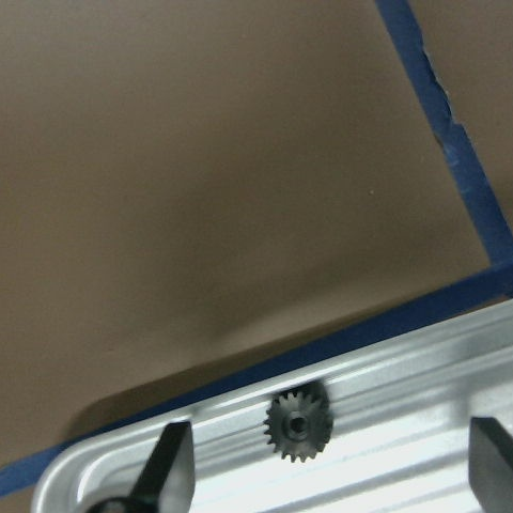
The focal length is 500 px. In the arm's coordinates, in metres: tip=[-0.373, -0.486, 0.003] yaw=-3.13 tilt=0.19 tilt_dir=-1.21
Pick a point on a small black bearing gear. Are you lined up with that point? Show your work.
Small black bearing gear: pixel (300, 417)
Going straight down, the gripper lands at: (328, 435)
Offset right in the picture ≈ -0.009 m
Offset up in the picture ≈ 0.006 m
Picture right, in the arm's axes = (cos(yaw), sin(yaw)) = (cos(-3.13), sin(-3.13)) = (-1.000, -0.012)
Picture up, in the arm's axes = (-sin(yaw), cos(yaw)) = (0.012, -1.000)
Move = offset right * picture right + offset up * picture up = -0.009 * (-1.000, -0.012) + 0.006 * (0.012, -1.000) = (0.009, -0.006) m
Goal = tip + move = (-0.373, -0.486) + (0.009, -0.006) = (-0.364, -0.492) m
Distance to move = sqrt(0.009^2 + (-0.006)^2) = 0.011 m
Lined up (within 0.02 m)? 0.011 < 0.02, so yes
